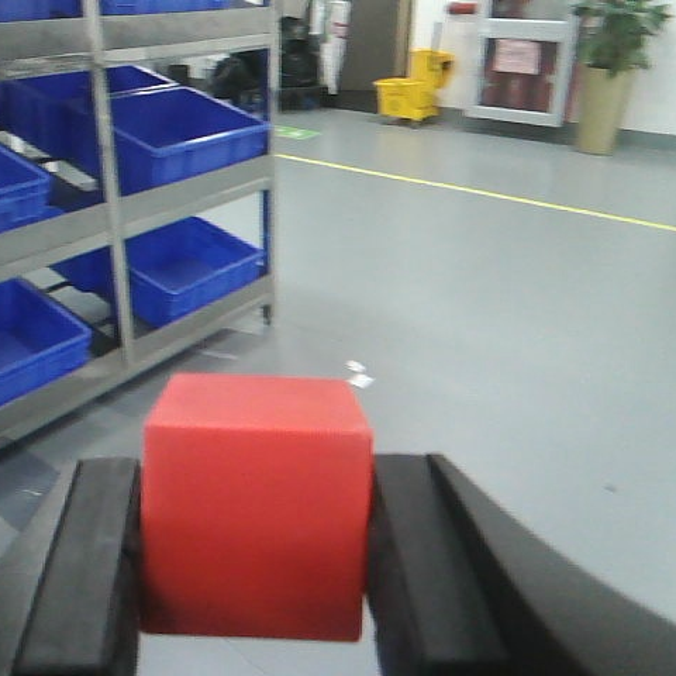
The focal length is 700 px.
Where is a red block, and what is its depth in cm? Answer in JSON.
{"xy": [257, 465], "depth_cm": 9.7}
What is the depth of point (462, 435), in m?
1.794
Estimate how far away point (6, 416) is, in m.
1.634
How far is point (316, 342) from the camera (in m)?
2.252
